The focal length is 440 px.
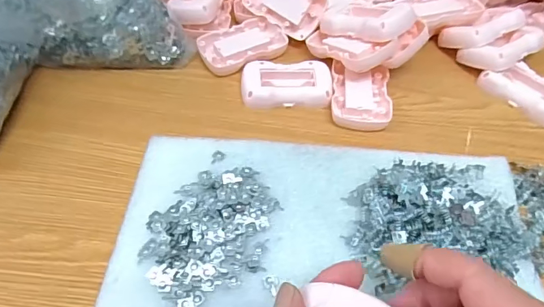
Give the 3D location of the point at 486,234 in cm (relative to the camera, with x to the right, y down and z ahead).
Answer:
(15.1, 5.7, 30.9)

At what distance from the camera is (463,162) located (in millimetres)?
370

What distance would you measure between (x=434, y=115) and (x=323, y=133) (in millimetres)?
112

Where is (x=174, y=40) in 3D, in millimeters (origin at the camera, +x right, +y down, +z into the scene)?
(-96, -111, 432)

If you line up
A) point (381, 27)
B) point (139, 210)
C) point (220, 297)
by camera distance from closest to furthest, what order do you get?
point (220, 297), point (139, 210), point (381, 27)

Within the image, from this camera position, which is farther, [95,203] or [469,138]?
[469,138]

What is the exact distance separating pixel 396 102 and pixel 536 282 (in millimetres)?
196

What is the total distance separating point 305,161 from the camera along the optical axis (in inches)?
14.61

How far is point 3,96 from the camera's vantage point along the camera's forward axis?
37.7cm

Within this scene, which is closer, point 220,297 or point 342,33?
point 220,297

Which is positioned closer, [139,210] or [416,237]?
[416,237]

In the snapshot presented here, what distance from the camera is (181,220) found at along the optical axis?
0.326 meters

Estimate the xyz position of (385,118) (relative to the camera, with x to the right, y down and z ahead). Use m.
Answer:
(0.104, -0.032, 0.403)

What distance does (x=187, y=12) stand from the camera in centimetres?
45.5

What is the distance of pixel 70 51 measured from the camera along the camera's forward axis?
0.430 metres

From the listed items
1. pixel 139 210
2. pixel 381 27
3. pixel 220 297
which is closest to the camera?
pixel 220 297

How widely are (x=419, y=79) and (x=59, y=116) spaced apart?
0.357m

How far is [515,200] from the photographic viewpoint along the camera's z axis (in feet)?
1.158

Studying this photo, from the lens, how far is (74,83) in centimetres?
43.5

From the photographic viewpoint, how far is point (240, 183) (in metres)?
0.351

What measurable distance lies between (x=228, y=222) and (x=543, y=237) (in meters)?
0.245

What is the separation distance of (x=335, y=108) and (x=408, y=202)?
0.401 feet

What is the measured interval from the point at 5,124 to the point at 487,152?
0.436 meters
